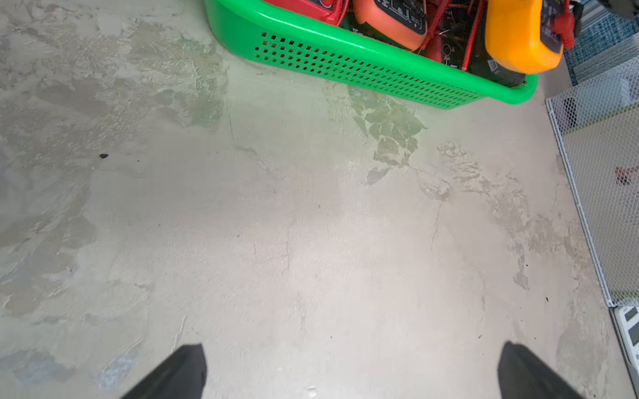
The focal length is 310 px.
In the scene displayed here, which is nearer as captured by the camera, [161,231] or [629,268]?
[161,231]

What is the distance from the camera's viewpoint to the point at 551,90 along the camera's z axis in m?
0.529

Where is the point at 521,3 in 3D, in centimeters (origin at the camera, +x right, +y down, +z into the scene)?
(12.0, -10.9, 16.6)

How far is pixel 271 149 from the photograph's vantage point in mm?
276

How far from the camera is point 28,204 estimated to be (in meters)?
0.207

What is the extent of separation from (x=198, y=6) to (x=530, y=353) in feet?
1.063

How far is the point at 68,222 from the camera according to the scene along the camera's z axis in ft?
0.696

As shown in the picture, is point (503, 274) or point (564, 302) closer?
point (503, 274)

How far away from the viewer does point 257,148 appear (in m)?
0.271

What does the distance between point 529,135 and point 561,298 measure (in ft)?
0.766

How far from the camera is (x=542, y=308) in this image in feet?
1.250

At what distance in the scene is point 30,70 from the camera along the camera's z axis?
221 mm

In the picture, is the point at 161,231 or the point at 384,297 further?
the point at 384,297

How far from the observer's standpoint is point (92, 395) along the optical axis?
0.200 metres

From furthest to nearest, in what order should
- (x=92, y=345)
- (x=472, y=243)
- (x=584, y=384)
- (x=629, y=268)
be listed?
1. (x=629, y=268)
2. (x=584, y=384)
3. (x=472, y=243)
4. (x=92, y=345)

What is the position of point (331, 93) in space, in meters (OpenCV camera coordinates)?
(0.013, -0.103, 0.316)

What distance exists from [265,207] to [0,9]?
21.0 centimetres

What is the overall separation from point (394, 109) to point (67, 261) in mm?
308

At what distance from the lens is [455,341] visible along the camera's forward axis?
0.313m

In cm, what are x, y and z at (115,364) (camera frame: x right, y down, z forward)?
(-12.1, 9.3, 20.7)

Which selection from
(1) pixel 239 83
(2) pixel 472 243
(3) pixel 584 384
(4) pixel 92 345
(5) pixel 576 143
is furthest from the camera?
(5) pixel 576 143

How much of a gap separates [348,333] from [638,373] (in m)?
0.491

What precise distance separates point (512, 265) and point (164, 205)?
0.389 meters
